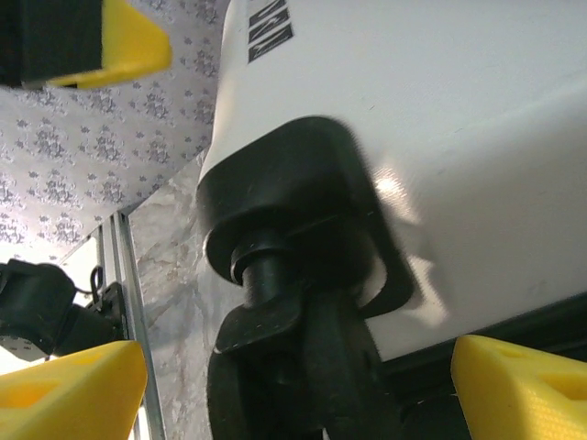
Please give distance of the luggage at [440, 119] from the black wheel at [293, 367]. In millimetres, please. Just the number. 80
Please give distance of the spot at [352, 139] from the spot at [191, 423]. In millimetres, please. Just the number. 326
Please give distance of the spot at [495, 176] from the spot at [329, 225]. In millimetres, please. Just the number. 50
